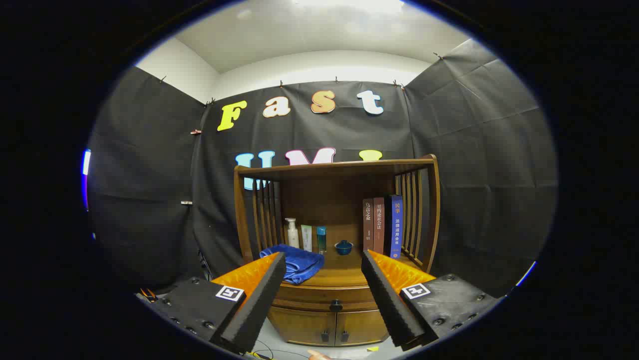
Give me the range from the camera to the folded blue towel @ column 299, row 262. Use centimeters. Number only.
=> 44.5
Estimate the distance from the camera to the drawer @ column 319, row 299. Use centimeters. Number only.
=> 37.7
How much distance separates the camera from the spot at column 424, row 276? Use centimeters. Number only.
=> 7.6
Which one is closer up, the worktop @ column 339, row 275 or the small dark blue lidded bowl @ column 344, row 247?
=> worktop
